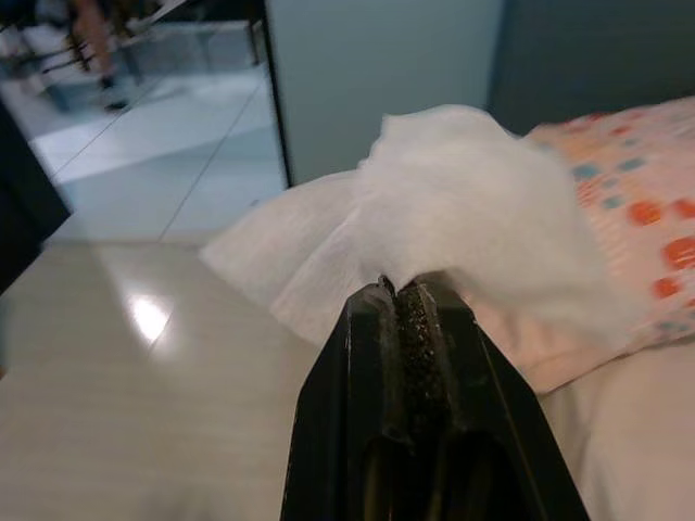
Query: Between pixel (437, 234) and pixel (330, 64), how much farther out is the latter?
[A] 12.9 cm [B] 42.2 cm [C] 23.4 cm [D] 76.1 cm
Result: D
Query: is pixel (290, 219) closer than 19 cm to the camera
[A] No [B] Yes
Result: B
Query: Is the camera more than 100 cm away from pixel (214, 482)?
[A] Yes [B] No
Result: B
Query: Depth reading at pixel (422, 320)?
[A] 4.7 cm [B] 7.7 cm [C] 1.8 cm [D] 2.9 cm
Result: B
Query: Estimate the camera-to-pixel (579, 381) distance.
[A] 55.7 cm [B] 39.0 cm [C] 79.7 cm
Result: B
